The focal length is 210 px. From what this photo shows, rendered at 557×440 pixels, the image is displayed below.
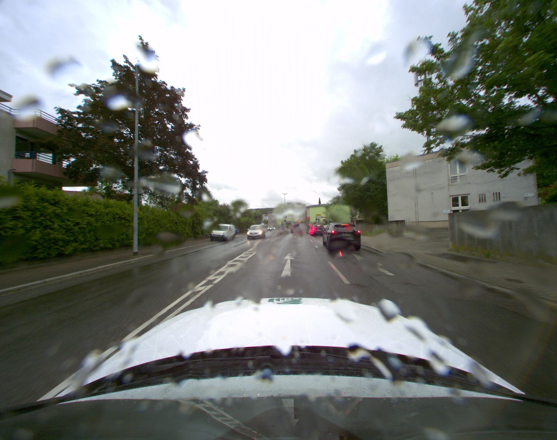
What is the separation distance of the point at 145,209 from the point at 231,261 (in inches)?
382

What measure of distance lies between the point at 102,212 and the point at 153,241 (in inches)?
174

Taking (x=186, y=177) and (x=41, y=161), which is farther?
(x=186, y=177)

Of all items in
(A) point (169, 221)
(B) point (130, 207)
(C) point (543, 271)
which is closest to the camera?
(C) point (543, 271)

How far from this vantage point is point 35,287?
5856 millimetres

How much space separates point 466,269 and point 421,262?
151 cm

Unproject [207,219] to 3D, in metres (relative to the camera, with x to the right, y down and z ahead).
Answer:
(-9.48, 0.02, 26.42)

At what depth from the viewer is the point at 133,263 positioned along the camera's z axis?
9187mm

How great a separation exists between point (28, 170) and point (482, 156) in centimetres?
2687

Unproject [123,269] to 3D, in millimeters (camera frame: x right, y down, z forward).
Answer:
(-6067, 1890, 7948)

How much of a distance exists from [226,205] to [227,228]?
1527 centimetres

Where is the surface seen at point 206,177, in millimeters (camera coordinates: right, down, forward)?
(-7020, -3783, 19241)

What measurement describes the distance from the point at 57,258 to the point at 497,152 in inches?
863

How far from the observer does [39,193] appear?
847 cm

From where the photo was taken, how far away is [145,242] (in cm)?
1413

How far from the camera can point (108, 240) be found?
11.2 meters

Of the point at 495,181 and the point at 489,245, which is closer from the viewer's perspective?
the point at 489,245

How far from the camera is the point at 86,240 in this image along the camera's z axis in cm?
994

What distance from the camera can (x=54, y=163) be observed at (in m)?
14.4

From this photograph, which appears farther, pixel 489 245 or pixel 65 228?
pixel 65 228

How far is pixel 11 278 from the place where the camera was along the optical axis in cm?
641

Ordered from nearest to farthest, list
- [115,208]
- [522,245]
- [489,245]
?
1. [522,245]
2. [489,245]
3. [115,208]

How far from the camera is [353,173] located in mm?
34093
